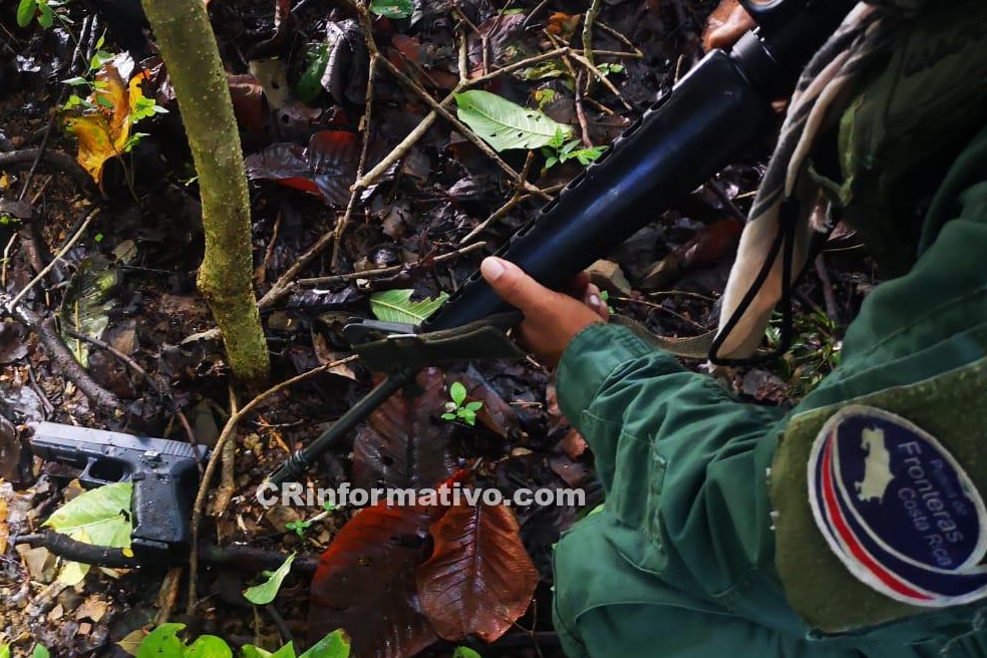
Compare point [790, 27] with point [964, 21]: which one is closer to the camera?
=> point [964, 21]
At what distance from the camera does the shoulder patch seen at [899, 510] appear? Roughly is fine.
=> 40 centimetres
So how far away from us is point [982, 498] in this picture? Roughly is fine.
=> 39 centimetres
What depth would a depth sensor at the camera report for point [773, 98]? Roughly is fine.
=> 60 centimetres
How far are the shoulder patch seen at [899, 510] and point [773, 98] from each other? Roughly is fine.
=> 34 centimetres
